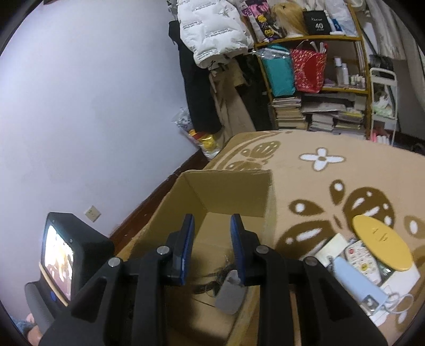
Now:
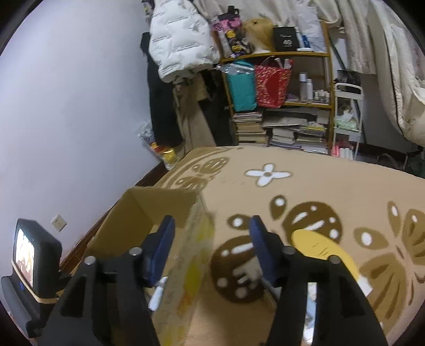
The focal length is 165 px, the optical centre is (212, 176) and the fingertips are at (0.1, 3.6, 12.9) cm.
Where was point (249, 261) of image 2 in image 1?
[316, 248]
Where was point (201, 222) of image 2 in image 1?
[272, 206]
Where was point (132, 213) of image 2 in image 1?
[187, 198]
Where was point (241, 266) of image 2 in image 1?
[308, 253]
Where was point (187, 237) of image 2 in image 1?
[267, 223]
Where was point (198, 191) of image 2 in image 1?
[271, 172]
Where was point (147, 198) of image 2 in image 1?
[204, 183]
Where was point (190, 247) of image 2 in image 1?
[266, 234]
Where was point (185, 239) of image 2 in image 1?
[265, 224]
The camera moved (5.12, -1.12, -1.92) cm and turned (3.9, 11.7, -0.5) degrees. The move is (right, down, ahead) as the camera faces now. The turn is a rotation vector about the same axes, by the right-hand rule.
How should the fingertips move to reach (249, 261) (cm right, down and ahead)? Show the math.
Same point in image 1: (316, 248)
Lens distortion: too large to triangulate
Depth by eye ≈ 23.1 cm
Right of the camera ≈ 5.9 cm
Down from the camera ≈ 13.4 cm
Offset = (right, down, depth) − fingertips = (5.9, 13.4, 23.1) − (0.1, 3.6, 12.9) = (5.8, 9.8, 10.2) cm
Between the fingers? no
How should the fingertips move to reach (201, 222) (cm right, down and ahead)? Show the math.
Same point in image 1: (272, 206)
Lens distortion: too large to triangulate
Depth by eye ≈ 22.9 cm
Right of the camera ≈ -1.6 cm
Down from the camera ≈ 6.6 cm
Offset = (right, down, depth) − fingertips = (-1.6, 6.6, 22.9) − (0.1, 3.6, 12.9) = (-1.7, 3.0, 10.0) cm
Between the fingers? no
